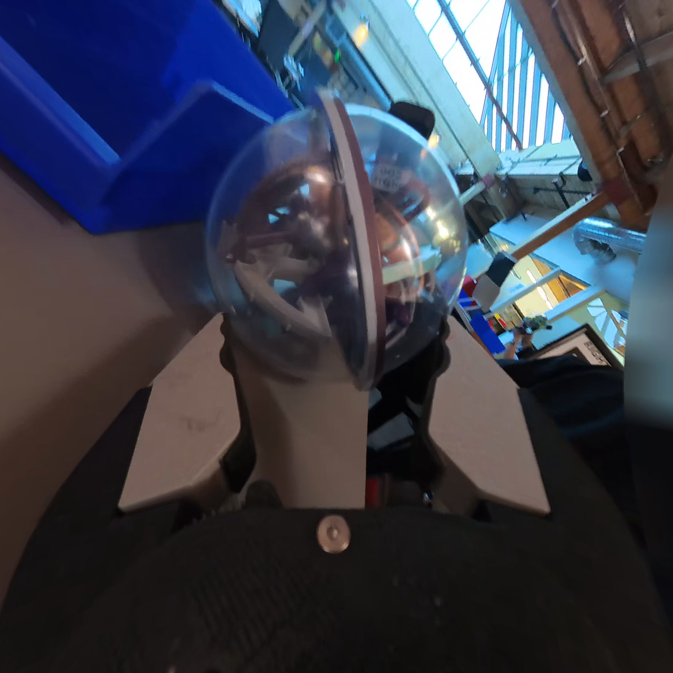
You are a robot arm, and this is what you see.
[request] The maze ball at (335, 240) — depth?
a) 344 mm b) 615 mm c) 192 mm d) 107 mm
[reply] d) 107 mm
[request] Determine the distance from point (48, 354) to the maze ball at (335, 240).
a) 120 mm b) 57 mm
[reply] a) 120 mm
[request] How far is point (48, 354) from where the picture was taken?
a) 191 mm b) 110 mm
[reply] b) 110 mm
